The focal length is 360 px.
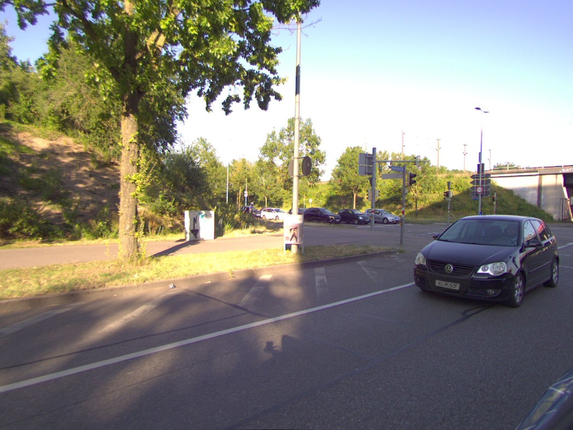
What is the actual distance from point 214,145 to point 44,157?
119ft

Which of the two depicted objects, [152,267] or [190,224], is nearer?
[152,267]

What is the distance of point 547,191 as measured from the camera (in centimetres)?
4868

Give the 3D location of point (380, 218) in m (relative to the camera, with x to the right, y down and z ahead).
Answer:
(9.66, 0.37, 36.94)

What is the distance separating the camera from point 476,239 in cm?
659

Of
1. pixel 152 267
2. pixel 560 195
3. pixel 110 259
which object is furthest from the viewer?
pixel 560 195

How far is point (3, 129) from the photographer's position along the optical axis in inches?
670

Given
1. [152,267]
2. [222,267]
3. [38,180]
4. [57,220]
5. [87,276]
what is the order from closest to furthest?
[87,276] < [152,267] < [222,267] < [57,220] < [38,180]

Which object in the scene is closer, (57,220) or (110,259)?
(110,259)

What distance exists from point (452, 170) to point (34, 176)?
187ft

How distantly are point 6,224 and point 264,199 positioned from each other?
213ft

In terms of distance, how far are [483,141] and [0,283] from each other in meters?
35.3

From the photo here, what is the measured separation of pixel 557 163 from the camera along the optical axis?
48.4 metres

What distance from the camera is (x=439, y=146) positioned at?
71930 mm

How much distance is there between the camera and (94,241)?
11.8 m

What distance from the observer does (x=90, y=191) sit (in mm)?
15863

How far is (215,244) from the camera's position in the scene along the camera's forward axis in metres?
12.5

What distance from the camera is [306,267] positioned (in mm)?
9334

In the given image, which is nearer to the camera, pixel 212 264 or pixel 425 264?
pixel 425 264

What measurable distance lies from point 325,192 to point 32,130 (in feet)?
203

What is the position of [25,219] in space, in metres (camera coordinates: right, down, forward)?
(-8.24, 0.14, 10.96)

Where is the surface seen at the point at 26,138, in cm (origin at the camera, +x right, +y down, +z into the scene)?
(-1311, -372, 1745)

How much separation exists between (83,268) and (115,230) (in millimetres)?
6899
